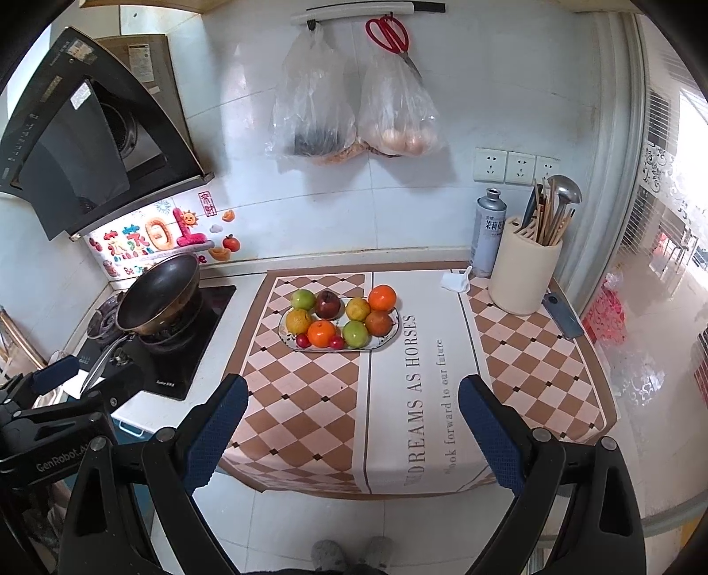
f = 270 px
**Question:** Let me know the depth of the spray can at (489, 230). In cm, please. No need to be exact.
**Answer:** 61 centimetres.

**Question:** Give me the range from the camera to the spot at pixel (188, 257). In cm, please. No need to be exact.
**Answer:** 70 centimetres.

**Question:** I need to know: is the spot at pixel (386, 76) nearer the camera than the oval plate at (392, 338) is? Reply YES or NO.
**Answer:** YES.

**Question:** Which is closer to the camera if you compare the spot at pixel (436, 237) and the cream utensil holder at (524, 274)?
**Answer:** The cream utensil holder at (524, 274).

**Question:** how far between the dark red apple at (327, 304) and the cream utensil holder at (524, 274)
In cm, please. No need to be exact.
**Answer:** 45 centimetres.

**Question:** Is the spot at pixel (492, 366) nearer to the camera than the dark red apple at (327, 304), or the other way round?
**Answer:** The spot at pixel (492, 366).

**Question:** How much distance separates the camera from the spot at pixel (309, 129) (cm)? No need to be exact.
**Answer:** 45 centimetres.

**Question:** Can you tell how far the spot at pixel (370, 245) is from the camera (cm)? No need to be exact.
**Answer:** 78 centimetres.

